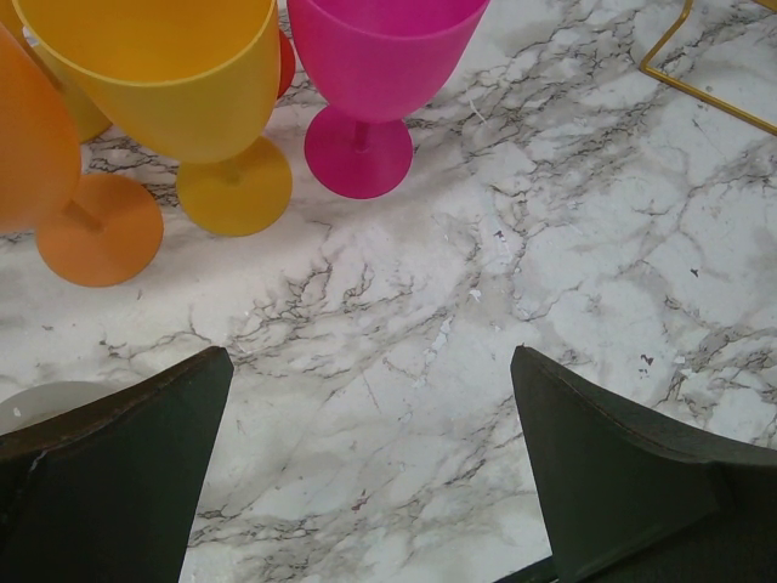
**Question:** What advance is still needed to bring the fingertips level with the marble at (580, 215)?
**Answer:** approx. 0.188 meters

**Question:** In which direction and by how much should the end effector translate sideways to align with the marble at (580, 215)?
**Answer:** right by 0.145 meters

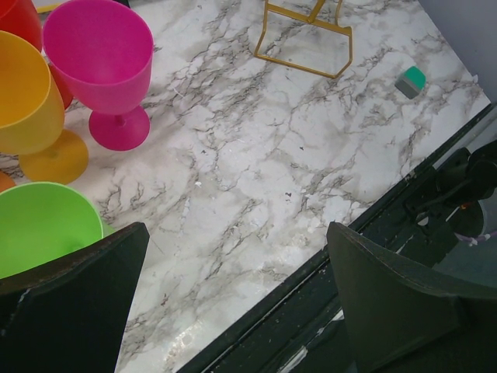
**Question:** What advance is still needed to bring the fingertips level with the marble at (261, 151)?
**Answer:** approx. 0.255 meters

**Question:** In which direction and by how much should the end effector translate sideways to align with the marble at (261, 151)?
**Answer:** right by 0.022 meters

